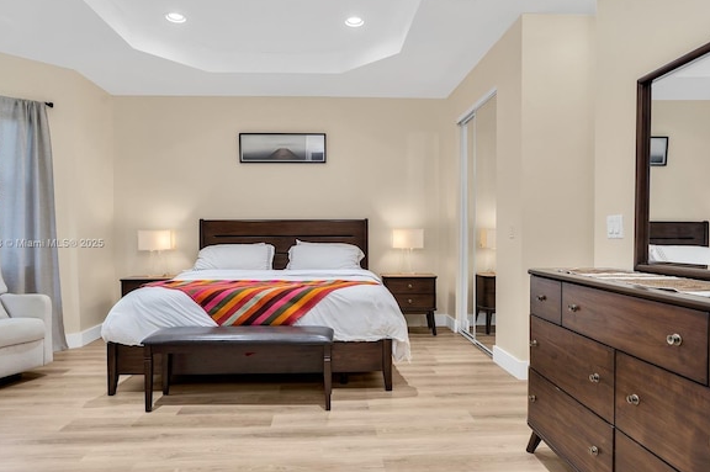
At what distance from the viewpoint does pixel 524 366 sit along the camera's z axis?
10.5 feet

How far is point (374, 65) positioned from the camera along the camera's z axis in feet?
13.6

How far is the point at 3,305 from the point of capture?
130 inches

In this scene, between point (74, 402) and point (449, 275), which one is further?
point (449, 275)

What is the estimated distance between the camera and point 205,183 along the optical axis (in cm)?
493

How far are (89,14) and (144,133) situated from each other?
1.85 meters

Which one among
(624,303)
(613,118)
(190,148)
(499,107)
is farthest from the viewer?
(190,148)

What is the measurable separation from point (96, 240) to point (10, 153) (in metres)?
1.15

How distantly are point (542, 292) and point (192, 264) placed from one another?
4024mm

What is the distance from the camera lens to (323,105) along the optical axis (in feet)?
16.5

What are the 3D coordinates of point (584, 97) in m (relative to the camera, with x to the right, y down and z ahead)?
(1.67, -1.01, 3.20)

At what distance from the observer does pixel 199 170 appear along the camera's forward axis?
4.92 m

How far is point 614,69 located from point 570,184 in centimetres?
119

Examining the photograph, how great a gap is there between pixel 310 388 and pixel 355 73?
9.95 ft

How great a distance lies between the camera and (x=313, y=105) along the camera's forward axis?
5.01 meters

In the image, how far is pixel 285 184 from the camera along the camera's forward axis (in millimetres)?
4998

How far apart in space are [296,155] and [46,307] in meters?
2.86

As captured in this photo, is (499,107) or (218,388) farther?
(499,107)

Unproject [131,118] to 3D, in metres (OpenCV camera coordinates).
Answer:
(-2.58, -1.35, 4.85)

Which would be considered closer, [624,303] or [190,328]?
[624,303]

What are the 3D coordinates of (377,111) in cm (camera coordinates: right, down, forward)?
(26, -146, 507)

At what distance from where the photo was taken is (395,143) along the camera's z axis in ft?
16.7

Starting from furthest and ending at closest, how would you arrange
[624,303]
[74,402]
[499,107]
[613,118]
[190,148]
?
[190,148], [499,107], [74,402], [613,118], [624,303]
